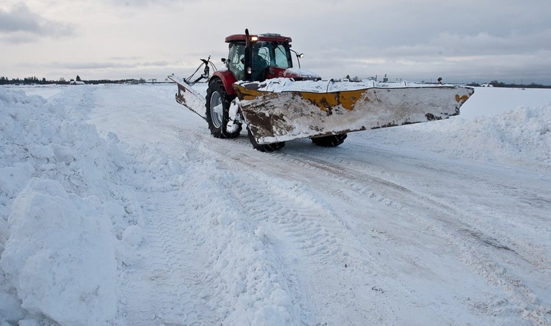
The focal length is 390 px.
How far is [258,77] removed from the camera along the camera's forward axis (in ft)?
26.3

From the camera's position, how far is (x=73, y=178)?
374 cm

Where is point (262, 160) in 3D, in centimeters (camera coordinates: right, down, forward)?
(-21, -4, 627)

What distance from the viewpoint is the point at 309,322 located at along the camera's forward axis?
2.35 m

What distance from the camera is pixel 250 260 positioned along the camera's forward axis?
2.81m

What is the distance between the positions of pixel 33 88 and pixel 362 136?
3201 cm

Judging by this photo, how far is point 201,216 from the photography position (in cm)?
380

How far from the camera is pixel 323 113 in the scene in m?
5.93

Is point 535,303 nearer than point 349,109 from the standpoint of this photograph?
Yes

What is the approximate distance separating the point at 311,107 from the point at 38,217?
14.5 feet

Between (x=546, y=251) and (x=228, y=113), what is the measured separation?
20.1ft

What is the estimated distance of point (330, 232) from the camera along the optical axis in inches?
138

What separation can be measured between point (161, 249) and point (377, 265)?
5.70ft

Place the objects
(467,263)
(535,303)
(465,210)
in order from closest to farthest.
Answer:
(535,303) → (467,263) → (465,210)

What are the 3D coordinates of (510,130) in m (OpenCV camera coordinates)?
(4.64, -0.64, 7.67)

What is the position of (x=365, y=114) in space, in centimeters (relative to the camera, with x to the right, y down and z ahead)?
(133, -72, 572)

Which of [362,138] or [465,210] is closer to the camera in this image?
[465,210]

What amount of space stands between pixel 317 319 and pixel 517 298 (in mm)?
1357

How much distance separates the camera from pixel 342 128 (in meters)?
5.86

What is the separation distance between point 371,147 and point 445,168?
1.77 m

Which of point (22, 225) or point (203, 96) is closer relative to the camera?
point (22, 225)

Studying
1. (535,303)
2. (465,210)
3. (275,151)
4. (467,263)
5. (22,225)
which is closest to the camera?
(22,225)

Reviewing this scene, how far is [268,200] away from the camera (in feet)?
14.1
